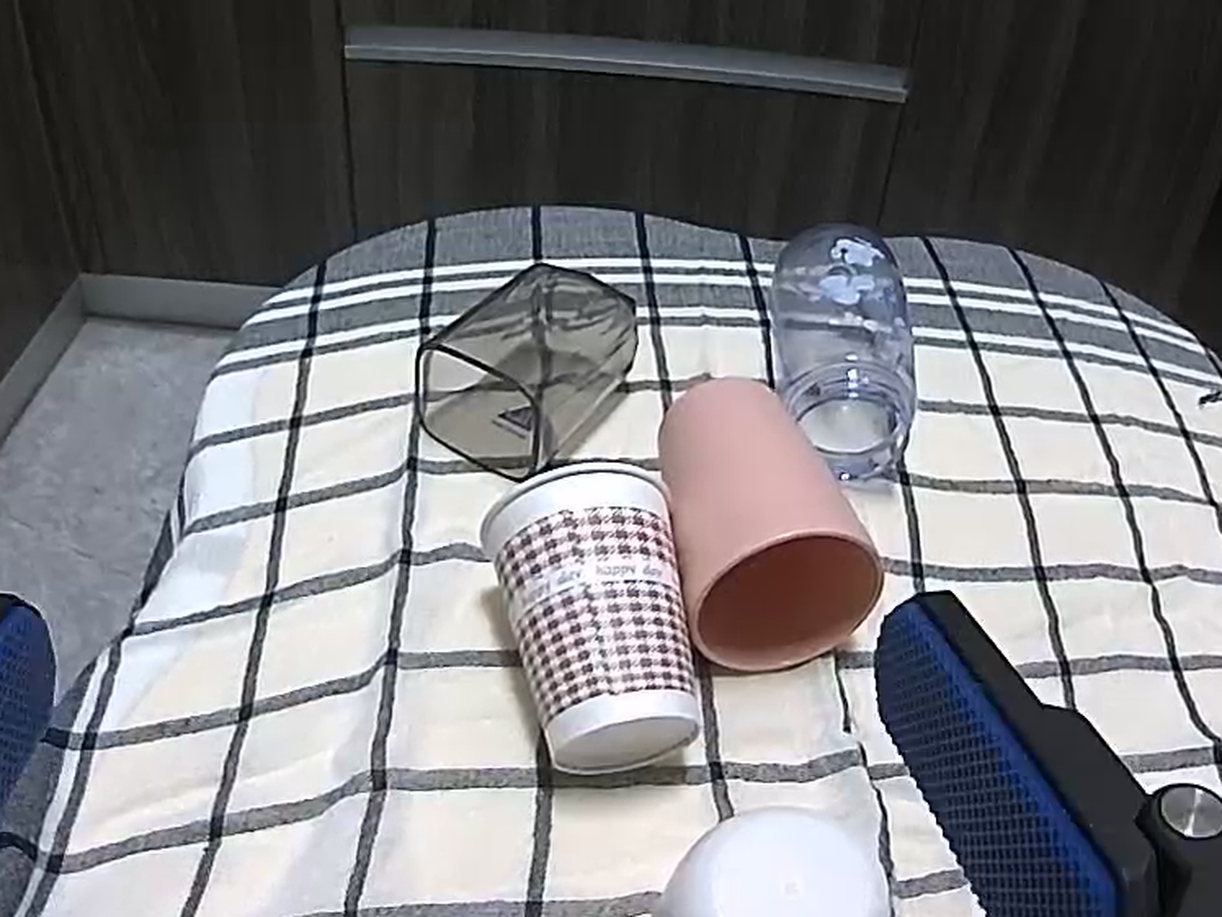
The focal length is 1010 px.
Suppose the picture is drawn on a screen starting at its bottom row. Which shows up first, the pink cup located at <763, 525> or the handle?
Answer:
the pink cup
If the pink cup located at <763, 525> and the handle were towed in a line straight toward the camera, would the handle be in front?
Answer:
no
With y measured downward from the top of the image, whose center has the higher y number, the handle or the pink cup located at <763, 525>?
Answer:
the pink cup
If you set aside whichever of the handle and the checked paper cup located at <600, 615> is farther from the camera, is the checked paper cup located at <600, 615> what remains?
Answer:
yes
